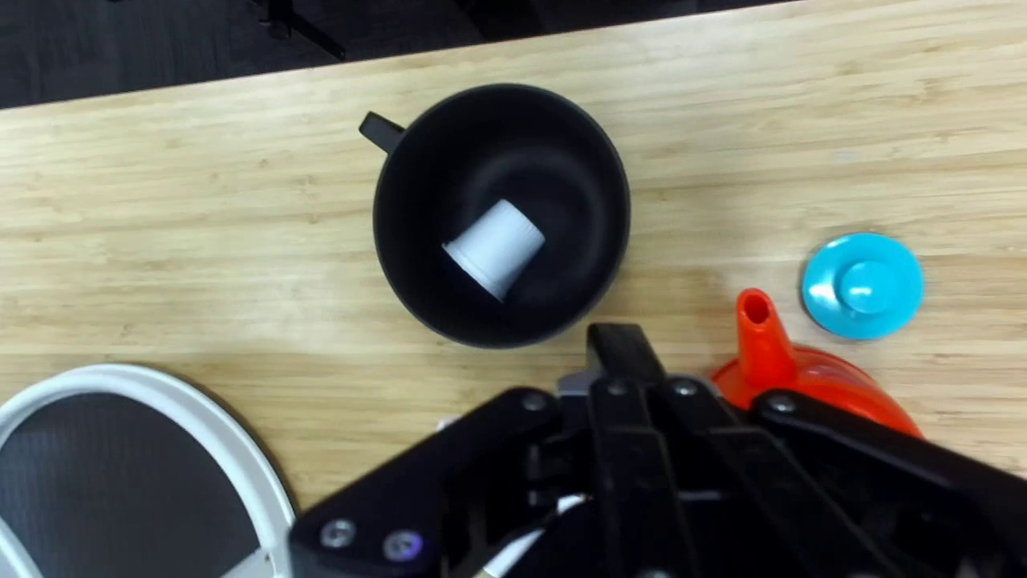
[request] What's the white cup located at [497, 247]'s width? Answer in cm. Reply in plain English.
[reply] Edge to edge, the white cup located at [497, 247] spans 4.7 cm.
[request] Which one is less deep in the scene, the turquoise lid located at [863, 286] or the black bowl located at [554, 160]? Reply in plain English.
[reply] Out of the turquoise lid located at [863, 286] and the black bowl located at [554, 160], closest to the camera is the turquoise lid.
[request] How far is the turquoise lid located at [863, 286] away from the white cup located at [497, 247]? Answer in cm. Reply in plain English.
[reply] The 3D distance between the turquoise lid located at [863, 286] and the white cup located at [497, 247] comes to 19.4 cm.
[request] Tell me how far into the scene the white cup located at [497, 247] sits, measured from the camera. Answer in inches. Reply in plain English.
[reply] The z-distance from the camera to the white cup located at [497, 247] is 13.1 in.
